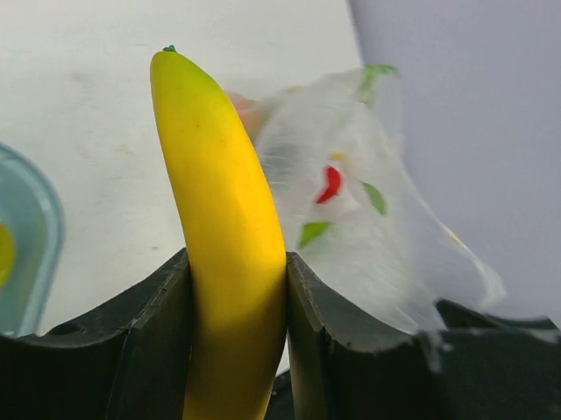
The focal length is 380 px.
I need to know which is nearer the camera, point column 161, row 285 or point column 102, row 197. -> Point column 161, row 285
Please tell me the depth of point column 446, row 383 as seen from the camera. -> ~31 mm
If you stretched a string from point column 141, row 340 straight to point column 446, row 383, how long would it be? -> ~59 mm
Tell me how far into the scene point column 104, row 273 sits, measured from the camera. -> ~414 mm
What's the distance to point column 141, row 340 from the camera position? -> ~72 mm
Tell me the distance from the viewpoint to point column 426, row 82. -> ~826 mm
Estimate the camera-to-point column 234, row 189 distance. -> ~114 mm
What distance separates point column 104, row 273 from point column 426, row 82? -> ~737 mm
